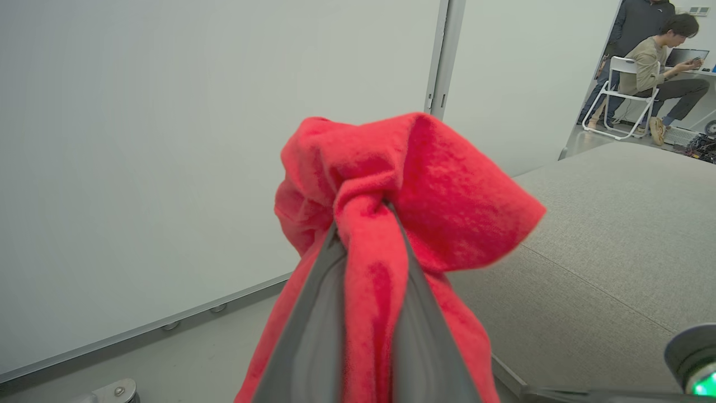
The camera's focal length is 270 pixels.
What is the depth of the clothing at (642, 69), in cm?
210.3
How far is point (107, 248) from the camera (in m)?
0.430
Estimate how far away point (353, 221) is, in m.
0.079
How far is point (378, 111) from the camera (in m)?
0.623
